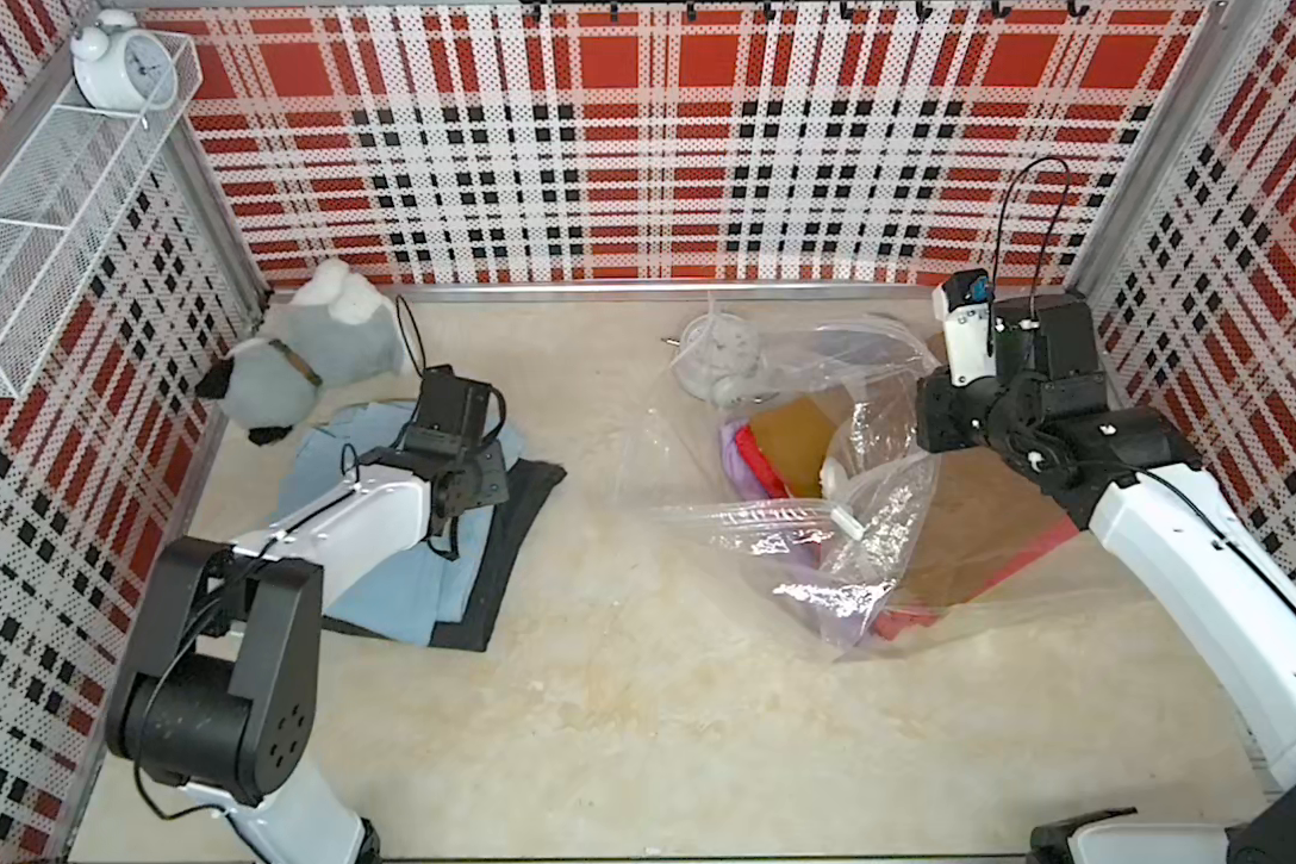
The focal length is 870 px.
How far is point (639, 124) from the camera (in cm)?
108.9
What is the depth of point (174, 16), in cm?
95.7
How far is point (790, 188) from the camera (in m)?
1.179
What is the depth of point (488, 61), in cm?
101.6
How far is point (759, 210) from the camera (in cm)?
121.1
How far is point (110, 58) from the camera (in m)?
0.809
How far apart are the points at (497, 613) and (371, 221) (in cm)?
57.5
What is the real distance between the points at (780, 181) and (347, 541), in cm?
80.3
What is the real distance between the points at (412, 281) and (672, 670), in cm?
69.6
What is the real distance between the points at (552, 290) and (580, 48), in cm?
40.3
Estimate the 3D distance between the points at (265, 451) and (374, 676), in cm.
32.4
